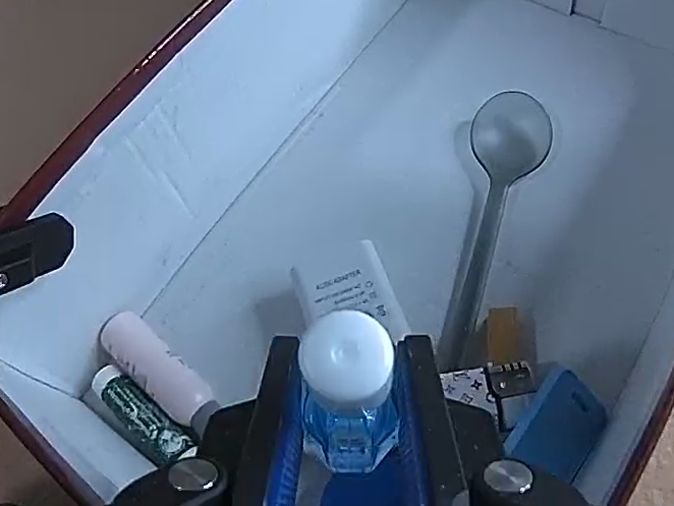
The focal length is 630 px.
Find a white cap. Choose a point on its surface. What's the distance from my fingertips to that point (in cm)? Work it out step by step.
Where the fingertips would meet: pixel (354, 366), depth ≈ 12.9 cm
White cap: pixel (343, 347), depth ≈ 10.0 cm
Ahead = object depth - fingertip depth = 10.0 - 12.9 = -2.9 cm
Right of the fingertips ≈ -0.2 cm
Down from the fingertips ≈ -1.2 cm
Straight-line distance = √(ahead² + right² + down²) = √((-2.9)² + (-0.2)² + (-1.2)²) = 3.1 cm
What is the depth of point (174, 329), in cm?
25.5
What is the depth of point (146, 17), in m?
0.371
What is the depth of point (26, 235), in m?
0.175
